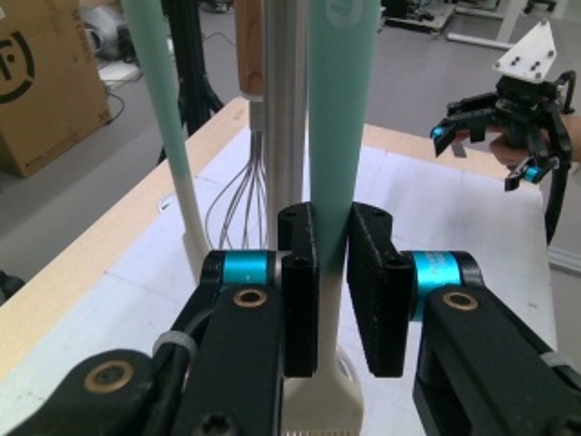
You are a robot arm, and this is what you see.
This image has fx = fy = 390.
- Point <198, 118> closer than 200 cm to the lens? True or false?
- True.
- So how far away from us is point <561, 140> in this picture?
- ~40.7 cm.
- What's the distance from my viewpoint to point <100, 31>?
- ~217.7 cm.
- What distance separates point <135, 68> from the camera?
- ~222.2 cm.
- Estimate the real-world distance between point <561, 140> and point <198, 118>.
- ~134.4 cm.
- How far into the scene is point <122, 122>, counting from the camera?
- ~188.0 cm.
